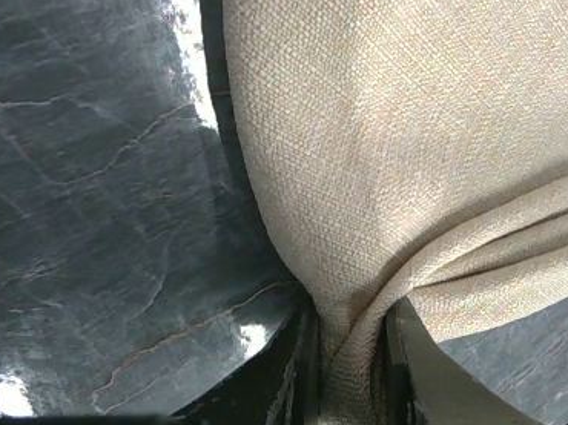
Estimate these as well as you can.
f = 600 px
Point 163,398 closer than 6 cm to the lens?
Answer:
No
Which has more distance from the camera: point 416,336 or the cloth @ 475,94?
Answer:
My answer is the cloth @ 475,94.
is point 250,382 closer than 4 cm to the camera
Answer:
No
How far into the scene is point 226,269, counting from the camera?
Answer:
Depth: 13.8 cm.
